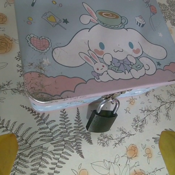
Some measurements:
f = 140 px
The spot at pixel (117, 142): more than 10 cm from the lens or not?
yes
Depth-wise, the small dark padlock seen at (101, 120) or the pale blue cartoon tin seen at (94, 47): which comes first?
The closer one is the pale blue cartoon tin.
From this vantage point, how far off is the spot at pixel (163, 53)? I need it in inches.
It's about 6.3 in away.
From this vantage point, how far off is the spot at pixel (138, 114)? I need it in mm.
It's roughly 214 mm from the lens.
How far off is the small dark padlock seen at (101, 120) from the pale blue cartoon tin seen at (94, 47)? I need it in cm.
Somewhere around 8.2 cm.
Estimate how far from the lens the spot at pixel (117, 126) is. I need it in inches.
I'd say 7.7 in.
